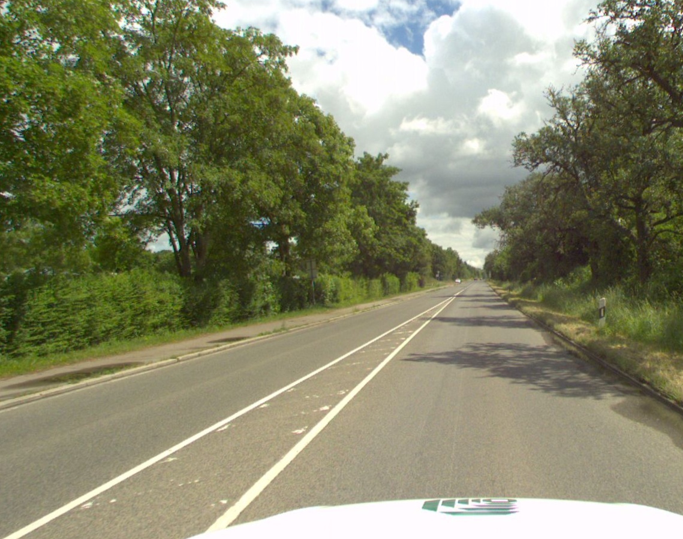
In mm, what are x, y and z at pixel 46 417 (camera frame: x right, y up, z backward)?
(-3646, -1893, -8455)

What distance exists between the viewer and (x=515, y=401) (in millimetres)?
6999

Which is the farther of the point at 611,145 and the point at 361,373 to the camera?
the point at 611,145

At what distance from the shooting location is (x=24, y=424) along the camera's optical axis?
8.11 m

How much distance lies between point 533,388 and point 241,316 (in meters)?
20.6

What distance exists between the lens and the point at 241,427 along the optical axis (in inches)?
259

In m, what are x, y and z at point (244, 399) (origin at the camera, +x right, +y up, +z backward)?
(-1.21, -1.76, -8.39)

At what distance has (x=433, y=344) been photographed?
13936mm

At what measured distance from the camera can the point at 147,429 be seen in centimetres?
706

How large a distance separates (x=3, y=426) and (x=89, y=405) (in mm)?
1288

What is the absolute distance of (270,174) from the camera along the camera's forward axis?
27878 millimetres

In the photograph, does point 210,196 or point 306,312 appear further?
point 306,312

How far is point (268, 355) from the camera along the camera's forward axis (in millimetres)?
13796

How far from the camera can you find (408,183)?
52.5m

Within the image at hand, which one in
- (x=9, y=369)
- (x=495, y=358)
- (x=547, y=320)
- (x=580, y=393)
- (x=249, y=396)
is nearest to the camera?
(x=580, y=393)

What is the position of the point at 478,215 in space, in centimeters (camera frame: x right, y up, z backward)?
(1342, 509, -5415)

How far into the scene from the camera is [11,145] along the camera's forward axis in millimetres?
15414

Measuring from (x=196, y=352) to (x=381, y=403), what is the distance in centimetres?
914

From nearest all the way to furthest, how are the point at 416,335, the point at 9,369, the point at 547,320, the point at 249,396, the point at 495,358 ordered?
the point at 249,396
the point at 495,358
the point at 9,369
the point at 416,335
the point at 547,320

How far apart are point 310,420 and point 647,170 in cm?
1416

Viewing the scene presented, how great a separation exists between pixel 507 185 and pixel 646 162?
3777cm

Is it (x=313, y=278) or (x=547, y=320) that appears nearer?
(x=547, y=320)

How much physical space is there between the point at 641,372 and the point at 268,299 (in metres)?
23.5
